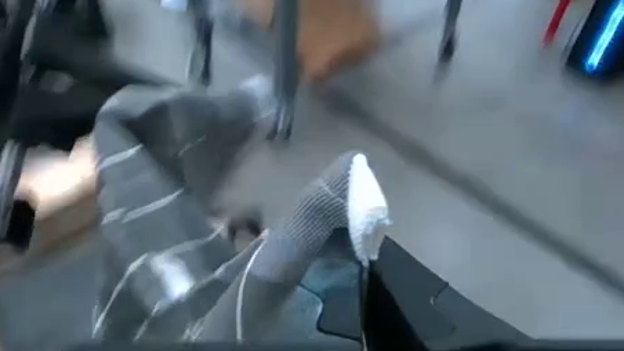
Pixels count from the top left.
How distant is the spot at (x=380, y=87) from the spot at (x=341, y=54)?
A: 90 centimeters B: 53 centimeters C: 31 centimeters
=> B
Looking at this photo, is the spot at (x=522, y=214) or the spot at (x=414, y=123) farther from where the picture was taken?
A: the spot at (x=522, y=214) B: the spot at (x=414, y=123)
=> B
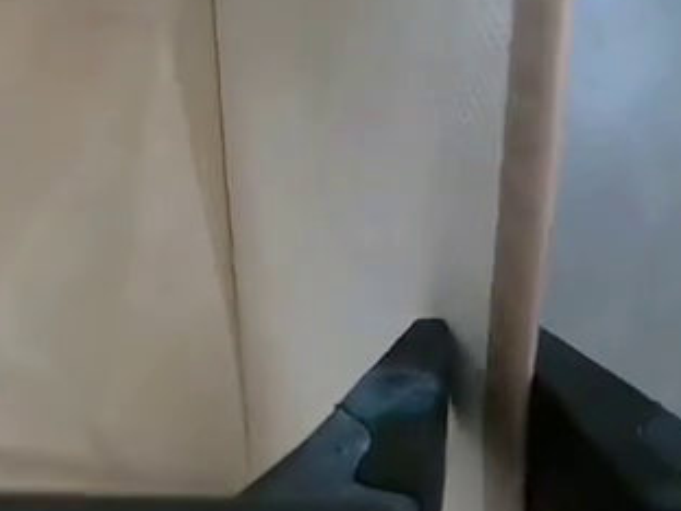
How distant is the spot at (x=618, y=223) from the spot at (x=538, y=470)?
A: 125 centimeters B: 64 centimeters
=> A
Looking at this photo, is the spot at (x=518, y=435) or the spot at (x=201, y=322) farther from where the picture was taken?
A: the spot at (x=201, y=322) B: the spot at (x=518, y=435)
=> A
